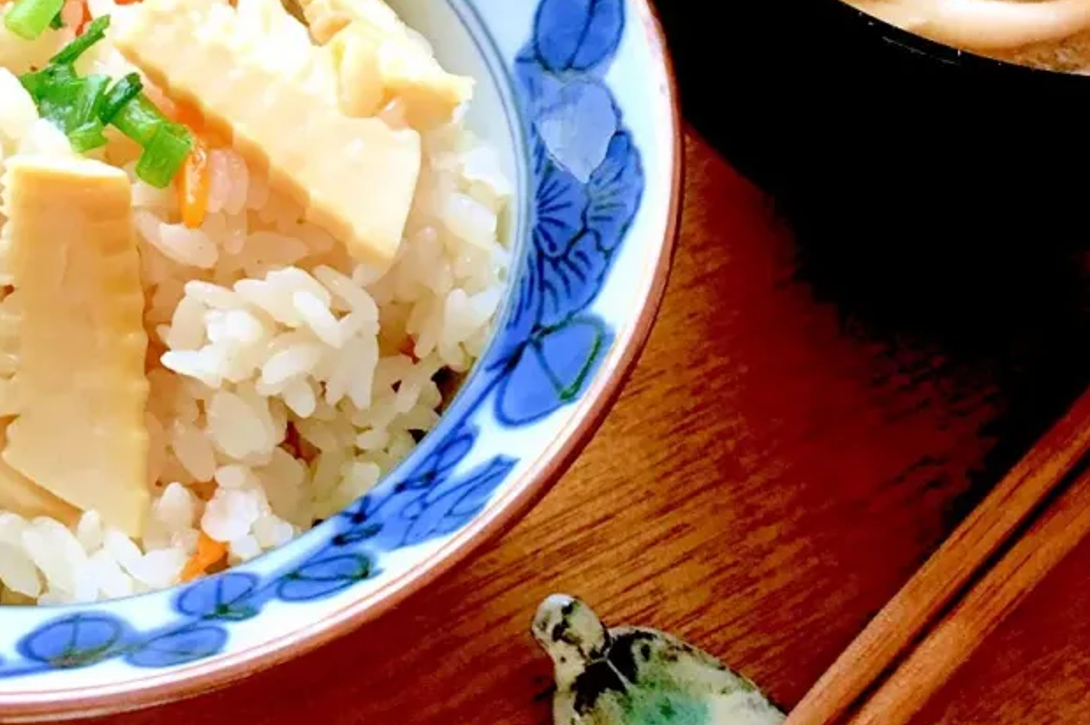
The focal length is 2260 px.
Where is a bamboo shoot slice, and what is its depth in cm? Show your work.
Pixel: (80, 336)
Edges: (62, 161), (101, 519)
Size in the image = sqrt((101 - 62)^2 + (519 - 161)^2) = 360 px
True size ≈ 3.9 cm
Distance = focal length * true size / size in the image = 2260 * 3.9 / 360 = 24.5 cm
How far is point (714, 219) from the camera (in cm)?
29.3
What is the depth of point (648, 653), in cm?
25.4
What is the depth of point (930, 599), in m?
0.26
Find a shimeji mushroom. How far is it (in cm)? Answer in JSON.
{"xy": [1027, 16], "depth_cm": 27.1}
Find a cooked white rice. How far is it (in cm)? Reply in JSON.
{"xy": [219, 294], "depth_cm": 25.4}
